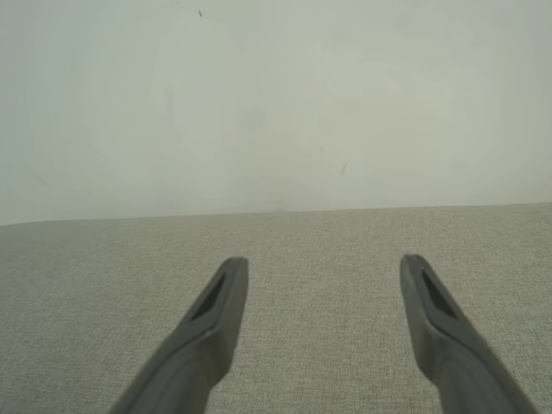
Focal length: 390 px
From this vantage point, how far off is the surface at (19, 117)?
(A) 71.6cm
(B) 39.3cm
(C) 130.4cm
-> (A) 71.6cm
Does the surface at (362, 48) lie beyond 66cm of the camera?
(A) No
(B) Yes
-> (A) No
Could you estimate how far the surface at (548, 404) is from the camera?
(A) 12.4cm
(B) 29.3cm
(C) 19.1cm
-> (C) 19.1cm
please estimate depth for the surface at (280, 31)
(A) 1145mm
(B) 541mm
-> (B) 541mm
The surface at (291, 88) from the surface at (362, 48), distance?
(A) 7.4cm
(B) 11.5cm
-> (B) 11.5cm
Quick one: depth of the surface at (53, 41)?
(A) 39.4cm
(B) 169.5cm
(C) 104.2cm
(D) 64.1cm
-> (D) 64.1cm
